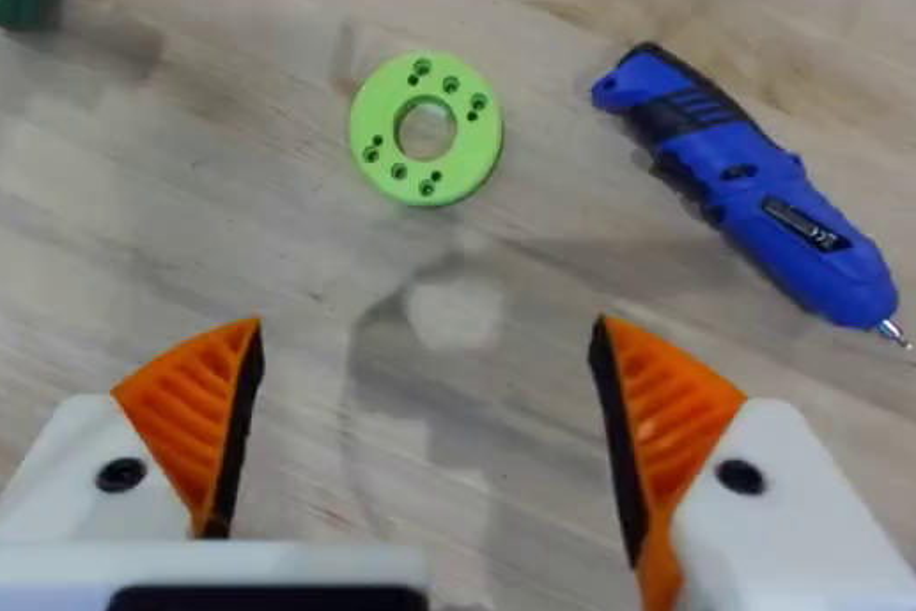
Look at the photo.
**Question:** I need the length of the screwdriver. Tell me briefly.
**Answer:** 0.204 metres or so.

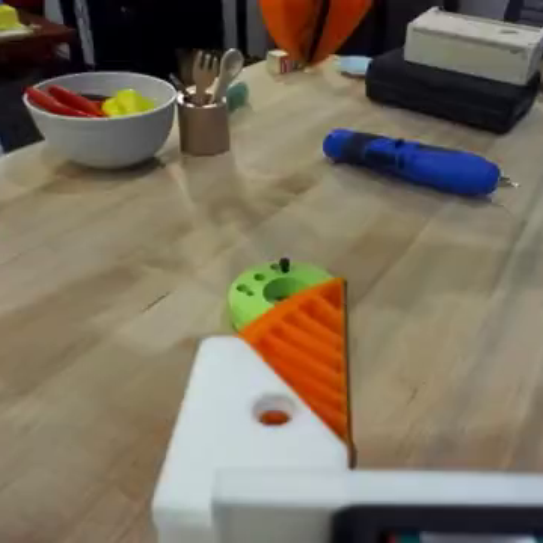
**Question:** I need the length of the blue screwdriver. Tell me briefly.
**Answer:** 0.205 metres or so.

